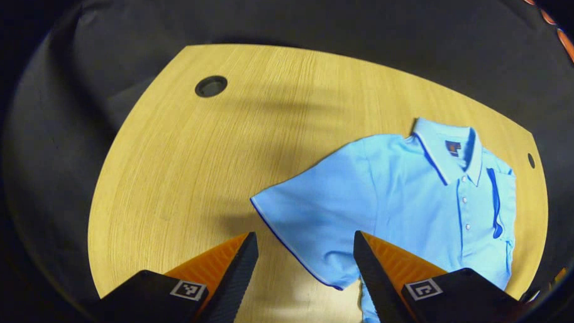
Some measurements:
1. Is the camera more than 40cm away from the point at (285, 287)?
no
